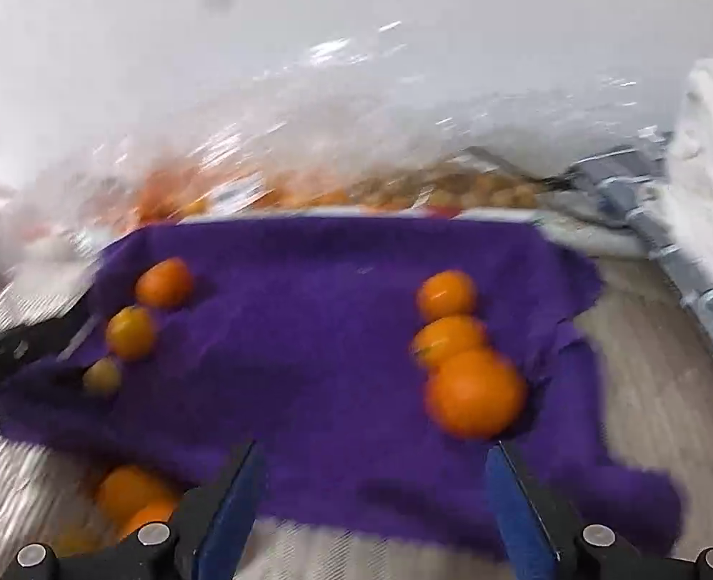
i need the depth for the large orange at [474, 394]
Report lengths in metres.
I'd estimate 0.179 m.
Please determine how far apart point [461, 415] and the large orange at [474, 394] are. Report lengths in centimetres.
Close to 1.1 cm.
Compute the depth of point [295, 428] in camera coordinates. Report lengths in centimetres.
Looks like 21.1 cm.
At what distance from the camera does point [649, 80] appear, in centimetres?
I'd estimate 33.7 cm.
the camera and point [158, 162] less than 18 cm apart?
nope
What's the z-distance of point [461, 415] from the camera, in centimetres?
Point [461, 415] sits about 18.1 cm away.
